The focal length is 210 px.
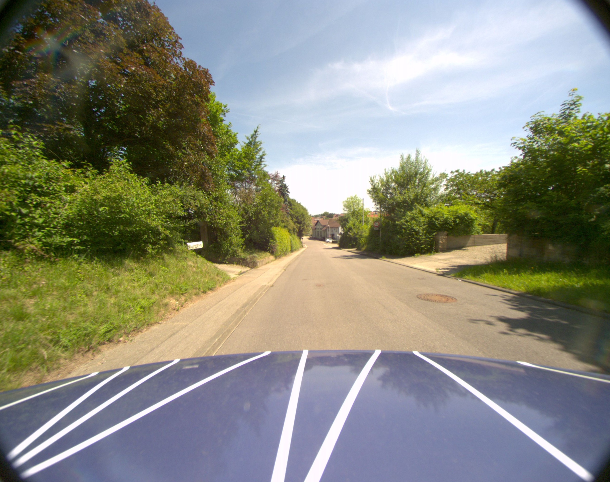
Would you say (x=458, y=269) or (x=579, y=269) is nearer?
(x=579, y=269)

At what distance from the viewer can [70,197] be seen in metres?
4.59

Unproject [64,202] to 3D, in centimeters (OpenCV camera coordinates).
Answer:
(-466, -79, 413)

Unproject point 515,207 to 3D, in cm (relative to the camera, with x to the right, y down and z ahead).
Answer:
(769, -131, 786)

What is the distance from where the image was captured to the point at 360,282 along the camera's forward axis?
8133 millimetres

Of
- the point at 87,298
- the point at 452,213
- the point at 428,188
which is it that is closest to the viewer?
the point at 87,298

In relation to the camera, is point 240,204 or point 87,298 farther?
point 240,204

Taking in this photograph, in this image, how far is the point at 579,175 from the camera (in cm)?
595

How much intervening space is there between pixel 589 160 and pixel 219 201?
13.3 m

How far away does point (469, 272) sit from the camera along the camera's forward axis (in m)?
7.90

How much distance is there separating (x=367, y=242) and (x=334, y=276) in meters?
19.2

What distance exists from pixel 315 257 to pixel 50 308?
62.2 ft

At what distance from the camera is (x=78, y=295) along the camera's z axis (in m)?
3.53

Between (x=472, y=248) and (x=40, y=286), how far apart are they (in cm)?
1816

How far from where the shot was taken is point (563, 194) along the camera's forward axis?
24.9 feet

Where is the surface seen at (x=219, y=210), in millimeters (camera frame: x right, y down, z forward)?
(-4162, -1568, 10251)

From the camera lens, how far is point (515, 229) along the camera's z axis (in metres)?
7.94

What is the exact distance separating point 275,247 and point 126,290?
1249 cm

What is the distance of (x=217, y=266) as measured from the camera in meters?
11.2

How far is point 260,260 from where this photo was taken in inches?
509

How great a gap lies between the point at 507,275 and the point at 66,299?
9917 millimetres

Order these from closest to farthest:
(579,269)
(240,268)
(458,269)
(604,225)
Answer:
(604,225)
(579,269)
(458,269)
(240,268)
